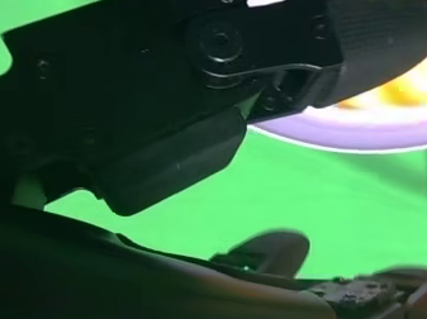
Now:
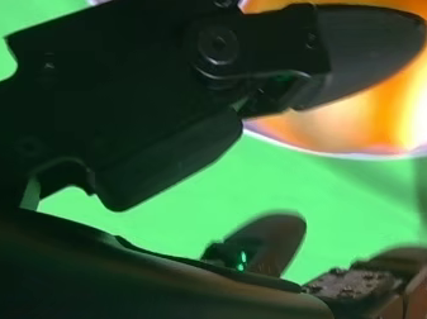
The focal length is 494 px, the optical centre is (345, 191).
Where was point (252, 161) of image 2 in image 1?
[277, 164]
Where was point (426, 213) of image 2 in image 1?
out of view
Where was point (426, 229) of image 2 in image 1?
out of view
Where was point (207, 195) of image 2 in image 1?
[234, 199]
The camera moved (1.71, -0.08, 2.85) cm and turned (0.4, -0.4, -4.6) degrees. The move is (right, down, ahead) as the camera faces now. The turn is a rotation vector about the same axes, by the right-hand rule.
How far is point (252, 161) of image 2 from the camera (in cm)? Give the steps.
Match in image 1: (277, 164)
Lens distortion: small
Without the rotation = (277, 164) rotated by (-0.4, 0.4, 4.6) degrees = (283, 162)
Disparity in x = 283 - 252 = 31 px
Pixels from centre = 283 - 345 = -62 px
Depth = (focal length × move right - pixels from centre × move ahead) / disparity = (494 × 1.71 - (-62) × 2.85) / 31 = (844.74 - (-176.7)) / 31 = 1021.44 / 31 = 32.9 cm
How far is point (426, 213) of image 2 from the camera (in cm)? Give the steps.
Match in image 1: out of view, so can't triangulate
Estimated depth ≈ 35.3 cm
